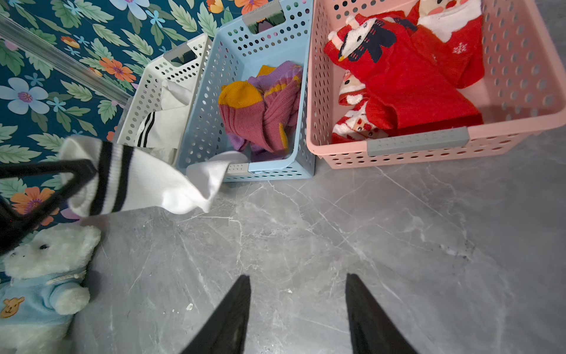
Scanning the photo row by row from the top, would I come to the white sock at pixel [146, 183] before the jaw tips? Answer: Yes.
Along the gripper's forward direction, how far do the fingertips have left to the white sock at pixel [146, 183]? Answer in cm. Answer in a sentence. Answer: Looking down the gripper's axis, the fingertips are behind the white sock at pixel [146, 183] by 12.7 cm.
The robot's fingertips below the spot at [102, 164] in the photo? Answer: Yes.
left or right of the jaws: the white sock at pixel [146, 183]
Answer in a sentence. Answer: With the gripper as reference, the white sock at pixel [146, 183] sits to the left.
